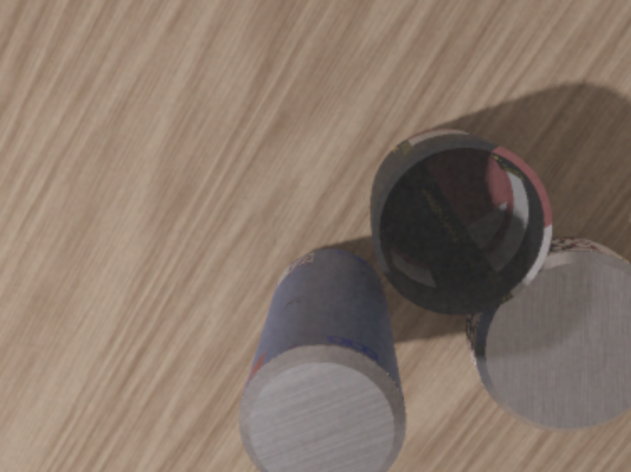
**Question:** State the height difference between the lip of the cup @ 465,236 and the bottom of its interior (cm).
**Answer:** approx. 6.3 cm

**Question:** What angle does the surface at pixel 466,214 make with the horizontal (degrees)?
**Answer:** approx. 0 degrees

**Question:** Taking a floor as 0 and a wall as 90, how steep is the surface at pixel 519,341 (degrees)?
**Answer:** approx. 0 degrees

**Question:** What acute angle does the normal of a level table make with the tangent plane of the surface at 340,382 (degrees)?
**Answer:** approx. 90 degrees

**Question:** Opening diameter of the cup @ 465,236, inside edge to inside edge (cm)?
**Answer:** approx. 6.1 cm

